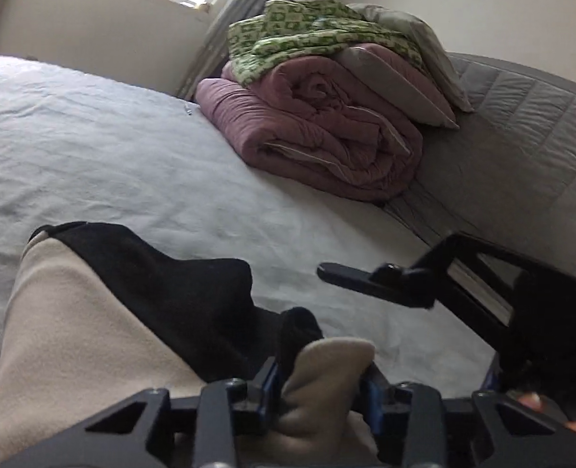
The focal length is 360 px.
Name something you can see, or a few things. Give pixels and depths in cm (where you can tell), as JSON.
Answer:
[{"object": "rolled mauve quilt", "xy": [320, 138], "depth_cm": 82.1}, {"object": "green patterned cloth", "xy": [311, 32], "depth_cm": 83.2}, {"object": "beige fleece garment", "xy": [81, 329]}, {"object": "wide bed", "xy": [143, 157], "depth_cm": 51.3}]

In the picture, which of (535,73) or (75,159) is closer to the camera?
(75,159)

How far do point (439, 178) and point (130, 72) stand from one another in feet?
6.29

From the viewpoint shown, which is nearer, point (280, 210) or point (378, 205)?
point (280, 210)

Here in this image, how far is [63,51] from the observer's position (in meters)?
1.66

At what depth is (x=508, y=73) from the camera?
91.5cm

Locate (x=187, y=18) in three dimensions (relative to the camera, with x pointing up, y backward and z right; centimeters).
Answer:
(136.5, -189.5, -65.0)

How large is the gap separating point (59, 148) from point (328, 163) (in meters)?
0.60

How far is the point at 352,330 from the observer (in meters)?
0.34

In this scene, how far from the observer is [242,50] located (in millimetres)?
931

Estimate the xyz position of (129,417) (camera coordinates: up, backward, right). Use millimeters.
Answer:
(-46, -78, -43)

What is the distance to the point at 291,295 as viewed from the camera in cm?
35.0

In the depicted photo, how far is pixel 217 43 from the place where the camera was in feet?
6.27

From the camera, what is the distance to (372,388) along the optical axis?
104 millimetres

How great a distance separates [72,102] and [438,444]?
0.80 m

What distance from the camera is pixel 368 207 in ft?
3.12

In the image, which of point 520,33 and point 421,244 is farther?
point 520,33

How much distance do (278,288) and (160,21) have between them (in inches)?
86.00
